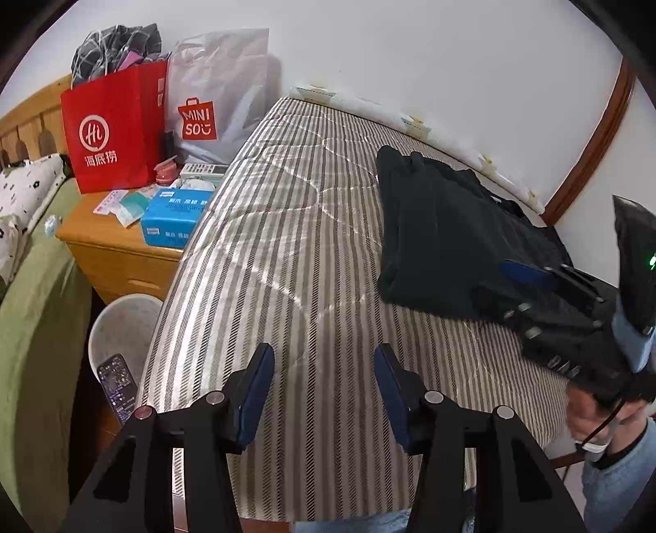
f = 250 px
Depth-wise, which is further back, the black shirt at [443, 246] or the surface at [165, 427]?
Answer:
the black shirt at [443, 246]
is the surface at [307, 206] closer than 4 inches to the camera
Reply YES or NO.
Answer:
NO
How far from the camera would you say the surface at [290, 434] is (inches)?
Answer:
4.5 inches
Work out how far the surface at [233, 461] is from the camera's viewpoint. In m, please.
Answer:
0.097 metres
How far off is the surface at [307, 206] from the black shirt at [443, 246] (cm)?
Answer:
13.2 centimetres
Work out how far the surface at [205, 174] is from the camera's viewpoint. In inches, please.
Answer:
17.3 inches
